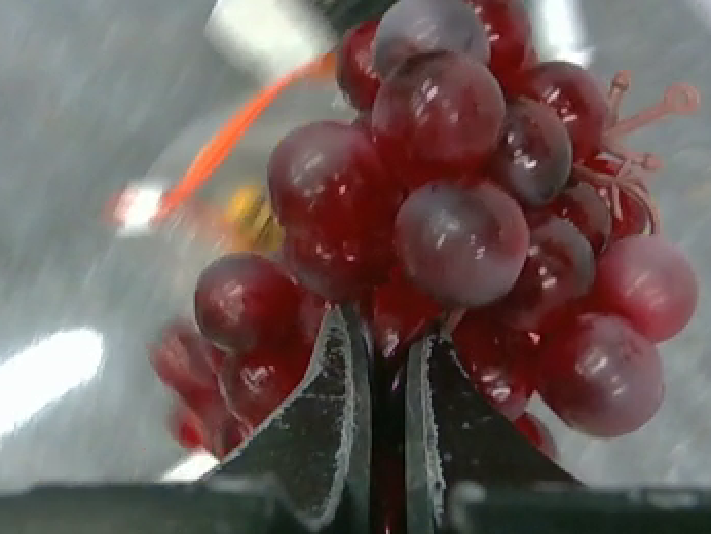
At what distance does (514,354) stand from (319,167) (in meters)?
0.046

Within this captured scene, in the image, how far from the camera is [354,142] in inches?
5.11

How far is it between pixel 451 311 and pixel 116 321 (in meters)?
0.406

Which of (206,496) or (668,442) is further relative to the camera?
(668,442)

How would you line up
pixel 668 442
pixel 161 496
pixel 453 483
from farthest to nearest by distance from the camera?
1. pixel 668 442
2. pixel 453 483
3. pixel 161 496

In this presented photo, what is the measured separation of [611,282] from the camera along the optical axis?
5.51 inches

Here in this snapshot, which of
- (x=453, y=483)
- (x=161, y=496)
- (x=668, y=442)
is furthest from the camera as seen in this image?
(x=668, y=442)

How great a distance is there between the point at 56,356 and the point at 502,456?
0.449 m

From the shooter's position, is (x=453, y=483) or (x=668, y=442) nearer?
(x=453, y=483)

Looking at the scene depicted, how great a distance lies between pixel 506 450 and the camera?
0.274 feet

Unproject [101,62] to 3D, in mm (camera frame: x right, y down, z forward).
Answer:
(-174, -141, 555)

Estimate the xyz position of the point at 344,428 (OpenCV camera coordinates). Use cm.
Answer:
(-0.1, 1.8, 9.2)

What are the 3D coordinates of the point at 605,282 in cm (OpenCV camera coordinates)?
(4.5, 0.3, 14.1)

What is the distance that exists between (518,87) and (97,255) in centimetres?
41.0

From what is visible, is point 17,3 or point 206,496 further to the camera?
point 17,3

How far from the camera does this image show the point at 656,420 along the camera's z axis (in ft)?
1.783

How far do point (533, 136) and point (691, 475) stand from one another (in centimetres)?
47.9

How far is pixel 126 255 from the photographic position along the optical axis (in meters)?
0.514

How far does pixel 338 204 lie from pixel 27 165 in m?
0.448

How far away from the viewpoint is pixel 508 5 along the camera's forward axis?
0.494 ft

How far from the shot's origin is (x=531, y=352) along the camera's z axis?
13.7cm

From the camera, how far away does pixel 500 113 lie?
0.123m

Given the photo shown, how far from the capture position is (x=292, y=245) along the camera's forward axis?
0.136 metres
